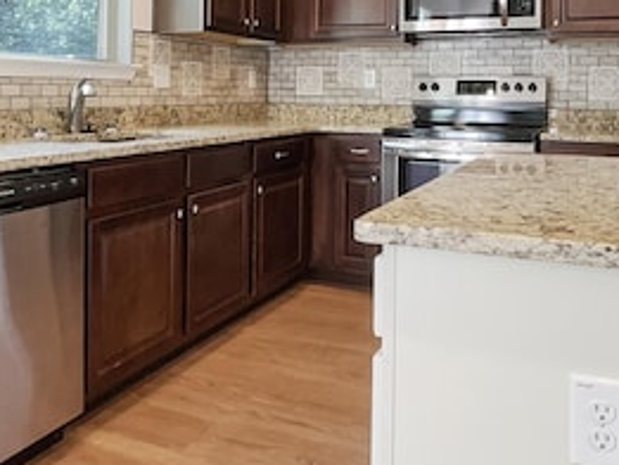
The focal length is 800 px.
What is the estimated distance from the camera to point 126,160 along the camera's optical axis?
2834 millimetres

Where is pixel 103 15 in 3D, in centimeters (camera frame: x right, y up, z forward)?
(-97, 102, 388)

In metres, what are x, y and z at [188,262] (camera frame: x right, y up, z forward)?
(-0.50, -0.13, 3.35)

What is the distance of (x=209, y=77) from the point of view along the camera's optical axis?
470 cm

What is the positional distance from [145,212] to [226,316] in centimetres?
91

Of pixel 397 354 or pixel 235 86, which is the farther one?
pixel 235 86

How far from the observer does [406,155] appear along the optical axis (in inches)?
172

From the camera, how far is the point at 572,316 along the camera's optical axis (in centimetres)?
100

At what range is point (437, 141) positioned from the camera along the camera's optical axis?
428cm

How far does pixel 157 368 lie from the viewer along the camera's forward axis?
127 inches

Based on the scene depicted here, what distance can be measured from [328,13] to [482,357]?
4.13 m

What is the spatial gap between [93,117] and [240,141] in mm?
667

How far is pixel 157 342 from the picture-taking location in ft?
10.2

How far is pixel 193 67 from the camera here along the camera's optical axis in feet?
14.8

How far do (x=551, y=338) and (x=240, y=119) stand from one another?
13.8 feet

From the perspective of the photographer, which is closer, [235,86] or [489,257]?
[489,257]

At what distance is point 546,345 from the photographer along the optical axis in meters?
1.02

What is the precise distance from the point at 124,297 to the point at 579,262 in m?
2.17

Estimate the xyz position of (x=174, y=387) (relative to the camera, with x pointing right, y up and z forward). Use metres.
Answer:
(-0.52, -0.60, 3.05)

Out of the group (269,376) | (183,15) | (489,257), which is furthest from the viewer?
(183,15)

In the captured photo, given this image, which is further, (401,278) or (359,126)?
(359,126)

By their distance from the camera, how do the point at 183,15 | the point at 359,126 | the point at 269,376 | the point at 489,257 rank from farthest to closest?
the point at 359,126, the point at 183,15, the point at 269,376, the point at 489,257

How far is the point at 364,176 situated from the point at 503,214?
3466 millimetres
